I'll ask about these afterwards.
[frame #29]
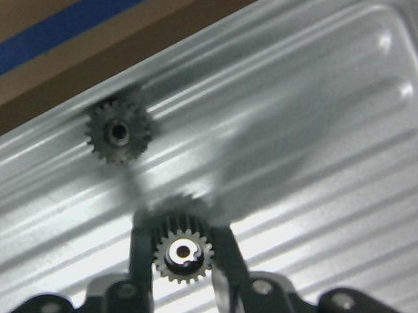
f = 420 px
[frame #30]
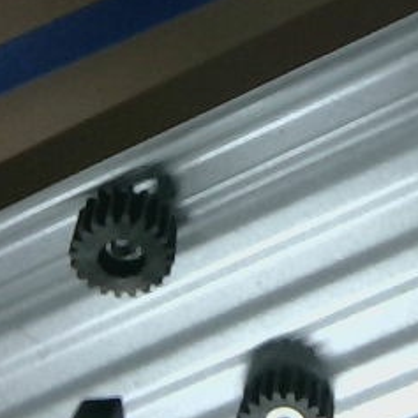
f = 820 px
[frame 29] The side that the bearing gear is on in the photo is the left.
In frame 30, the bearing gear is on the left.
